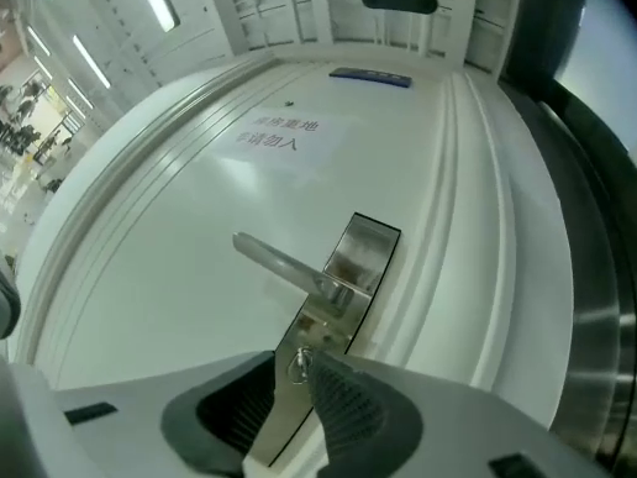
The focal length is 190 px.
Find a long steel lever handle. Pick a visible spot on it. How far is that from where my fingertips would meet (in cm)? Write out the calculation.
Where the fingertips would meet: pixel (282, 351), depth ≈ 10.7 cm
Long steel lever handle: pixel (309, 279), depth ≈ 15.7 cm
Ahead = object depth - fingertip depth = 15.7 - 10.7 = 5.0 cm
Right of the fingertips ≈ 2.0 cm
Down from the fingertips ≈ -3.9 cm
Total distance = sqrt(ahead^2 + right^2 + down^2) = sqrt(5.0^2 + 2.0^2 + (-3.9)^2) = 6.6 cm
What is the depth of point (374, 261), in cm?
21.3
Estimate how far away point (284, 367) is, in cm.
18.4
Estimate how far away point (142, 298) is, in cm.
25.8
